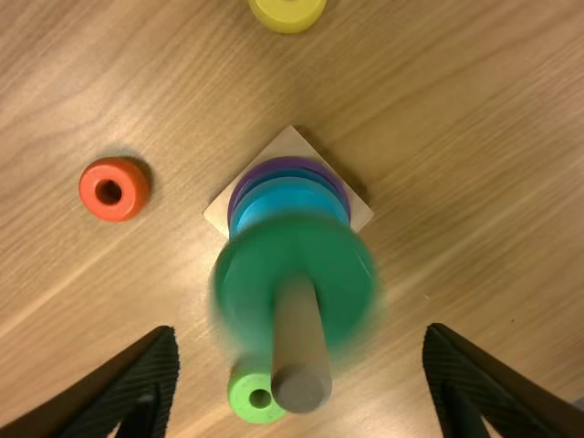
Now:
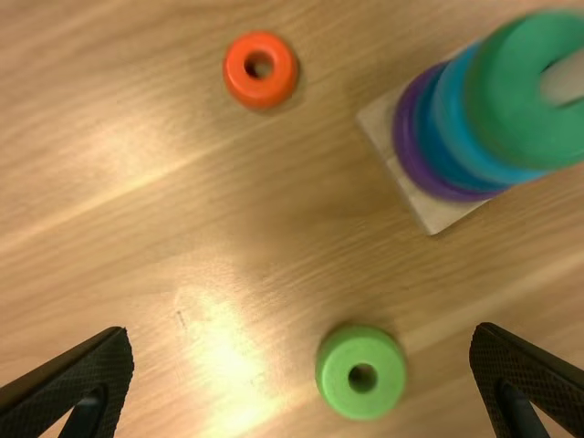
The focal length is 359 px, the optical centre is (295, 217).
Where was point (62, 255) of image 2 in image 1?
[18, 353]
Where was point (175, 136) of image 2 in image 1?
[68, 250]
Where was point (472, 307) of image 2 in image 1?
hidden
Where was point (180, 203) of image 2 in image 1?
[92, 299]
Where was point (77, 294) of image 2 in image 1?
[40, 376]
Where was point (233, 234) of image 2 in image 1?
[141, 313]
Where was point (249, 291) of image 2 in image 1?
hidden
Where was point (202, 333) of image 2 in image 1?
hidden
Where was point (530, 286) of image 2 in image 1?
[385, 302]
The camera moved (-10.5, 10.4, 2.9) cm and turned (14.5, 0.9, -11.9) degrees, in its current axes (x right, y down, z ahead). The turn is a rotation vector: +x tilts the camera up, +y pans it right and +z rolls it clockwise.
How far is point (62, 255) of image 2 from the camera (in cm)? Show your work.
In image 1: (18, 353)
Lens distortion: small
Without the rotation = (18, 353) rotated by (-14.5, -0.9, 11.9) degrees = (-61, 399)
Disparity in y = 399 - 255 = 144 px
Pixels from centre = 399 - 217 = 182 px
Depth = (focal length × move down - pixels from centre × move ahead) / disparity = (359 × 10.4 - 182 × 2.9) / 144 = (3733.6 - 527.8) / 144 = 3205.8 / 144 = 22.3 cm
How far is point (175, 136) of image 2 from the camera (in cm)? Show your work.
In image 1: (68, 250)
Lens distortion: small
Without the rotation = (68, 250) rotated by (-14.5, -0.9, 11.9) degrees = (39, 294)
Disparity in y = 294 - 136 = 158 px
Pixels from centre = 294 - 217 = 77 px
Depth = (focal length × move down - pixels from centre × move ahead) / disparity = (359 × 10.4 - 77 × 2.9) / 158 = (3733.6 - 223.3) / 158 = 3510.3 / 158 = 22.2 cm
